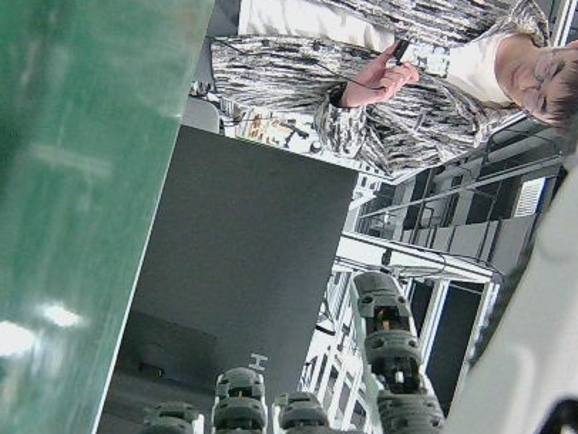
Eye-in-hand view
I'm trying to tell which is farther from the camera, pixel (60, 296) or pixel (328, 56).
Pixel (328, 56)

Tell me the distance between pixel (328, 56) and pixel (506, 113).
0.42 metres

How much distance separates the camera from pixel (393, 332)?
0.20 metres

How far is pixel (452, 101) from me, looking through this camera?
1.41 metres

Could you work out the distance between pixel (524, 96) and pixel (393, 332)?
1.27 metres

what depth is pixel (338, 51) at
1.31 metres

